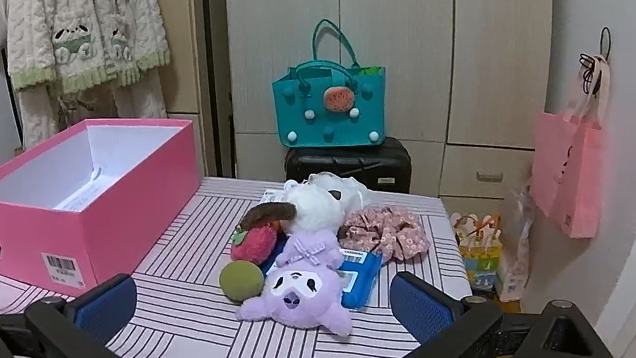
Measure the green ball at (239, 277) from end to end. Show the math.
Real span ~ 3.9 cm
Edge pixels: (233, 260), (248, 298)
Span in the image = sqrt((248 - 233)**2 + (298 - 260)**2) = 41 px
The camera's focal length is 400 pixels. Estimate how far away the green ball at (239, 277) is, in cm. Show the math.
Distance = focal length * real span / span in the image = 400 * 3.9 / 41 = 38.0 cm
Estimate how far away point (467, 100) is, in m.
1.09
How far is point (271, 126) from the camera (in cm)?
128.1
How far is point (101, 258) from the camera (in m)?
0.36
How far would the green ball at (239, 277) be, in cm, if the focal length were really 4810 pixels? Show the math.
Distance = focal length * real span / span in the image = 4810 * 3.9 / 41 = 457.5 cm
